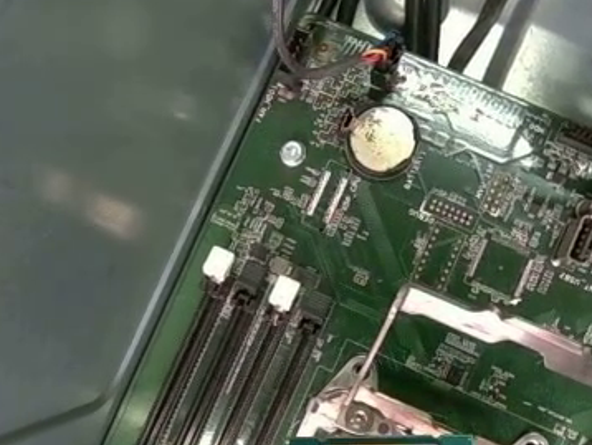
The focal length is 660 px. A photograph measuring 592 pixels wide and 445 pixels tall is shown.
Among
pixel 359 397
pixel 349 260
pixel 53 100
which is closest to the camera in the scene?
pixel 53 100

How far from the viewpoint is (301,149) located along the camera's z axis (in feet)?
0.67

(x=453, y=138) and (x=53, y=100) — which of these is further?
(x=453, y=138)

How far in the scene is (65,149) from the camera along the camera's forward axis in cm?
11.5

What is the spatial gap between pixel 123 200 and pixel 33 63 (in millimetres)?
55

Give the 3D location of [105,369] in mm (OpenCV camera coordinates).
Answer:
(-53, 41, 183)

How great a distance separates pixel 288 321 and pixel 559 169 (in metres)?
0.09

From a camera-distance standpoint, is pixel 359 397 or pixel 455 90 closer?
pixel 359 397

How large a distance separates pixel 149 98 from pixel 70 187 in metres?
0.03

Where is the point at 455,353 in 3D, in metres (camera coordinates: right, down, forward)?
(0.048, 0.039, 0.193)

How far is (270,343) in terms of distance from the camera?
7.71 inches

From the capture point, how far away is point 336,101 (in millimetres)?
206

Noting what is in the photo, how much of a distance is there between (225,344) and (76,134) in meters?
0.10

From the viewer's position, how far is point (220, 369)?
197 millimetres

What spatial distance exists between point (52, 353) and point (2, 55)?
3.05 inches

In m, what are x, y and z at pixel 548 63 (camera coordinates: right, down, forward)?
(0.084, -0.053, 0.216)

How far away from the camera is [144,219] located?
6.51 inches

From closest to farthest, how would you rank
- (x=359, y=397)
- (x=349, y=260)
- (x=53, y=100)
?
(x=53, y=100)
(x=359, y=397)
(x=349, y=260)

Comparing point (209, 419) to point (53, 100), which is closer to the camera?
point (53, 100)

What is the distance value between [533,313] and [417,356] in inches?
1.47

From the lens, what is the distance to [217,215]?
0.20 meters

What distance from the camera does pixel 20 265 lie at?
11.7 centimetres

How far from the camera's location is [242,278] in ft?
0.61
